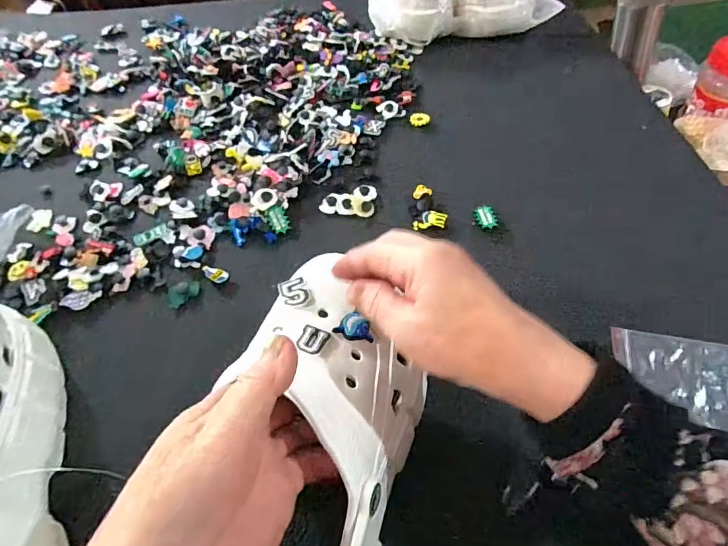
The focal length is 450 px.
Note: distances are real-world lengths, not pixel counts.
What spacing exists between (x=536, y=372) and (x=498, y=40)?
2.156 ft

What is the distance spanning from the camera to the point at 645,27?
0.575 m

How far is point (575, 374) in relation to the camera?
0.685ft

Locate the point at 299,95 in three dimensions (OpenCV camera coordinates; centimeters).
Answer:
(-8.3, -23.7, 59.9)

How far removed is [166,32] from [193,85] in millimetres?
226

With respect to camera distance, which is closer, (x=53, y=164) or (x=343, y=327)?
(x=343, y=327)

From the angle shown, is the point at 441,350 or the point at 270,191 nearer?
the point at 441,350

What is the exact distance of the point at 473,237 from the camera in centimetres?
43.7

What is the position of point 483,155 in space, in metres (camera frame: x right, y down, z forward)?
(0.141, -0.138, 0.508)

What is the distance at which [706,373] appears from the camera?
32.6 centimetres

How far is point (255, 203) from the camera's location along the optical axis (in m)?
0.477

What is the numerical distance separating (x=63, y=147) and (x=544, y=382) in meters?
0.620

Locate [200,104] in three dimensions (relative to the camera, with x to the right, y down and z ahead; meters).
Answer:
(-0.208, -0.220, 0.601)

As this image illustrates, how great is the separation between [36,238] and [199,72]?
291 millimetres

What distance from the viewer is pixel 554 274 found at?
0.408 metres

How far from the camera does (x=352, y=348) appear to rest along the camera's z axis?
0.975 ft

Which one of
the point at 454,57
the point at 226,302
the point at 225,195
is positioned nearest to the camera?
the point at 226,302

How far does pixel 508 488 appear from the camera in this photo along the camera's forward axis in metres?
0.306

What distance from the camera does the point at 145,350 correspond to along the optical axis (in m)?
0.404

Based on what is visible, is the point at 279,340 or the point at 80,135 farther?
the point at 80,135

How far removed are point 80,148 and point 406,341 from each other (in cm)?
53.1

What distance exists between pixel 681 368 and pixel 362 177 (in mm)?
350

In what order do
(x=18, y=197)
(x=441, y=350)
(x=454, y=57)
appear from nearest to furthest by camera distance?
(x=441, y=350) < (x=18, y=197) < (x=454, y=57)
